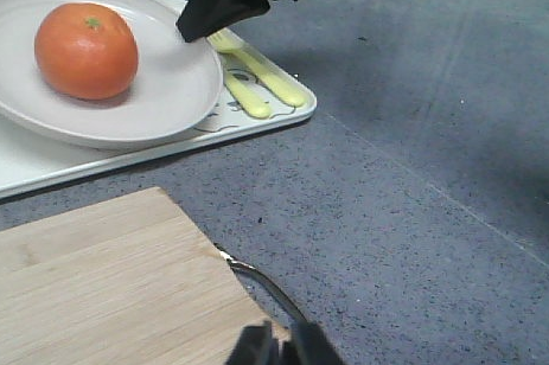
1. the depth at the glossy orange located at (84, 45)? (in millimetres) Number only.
410
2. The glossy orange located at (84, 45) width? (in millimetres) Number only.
70
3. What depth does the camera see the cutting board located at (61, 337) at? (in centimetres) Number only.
29
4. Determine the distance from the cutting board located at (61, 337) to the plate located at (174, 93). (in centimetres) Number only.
26
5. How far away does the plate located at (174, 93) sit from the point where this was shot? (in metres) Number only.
0.49
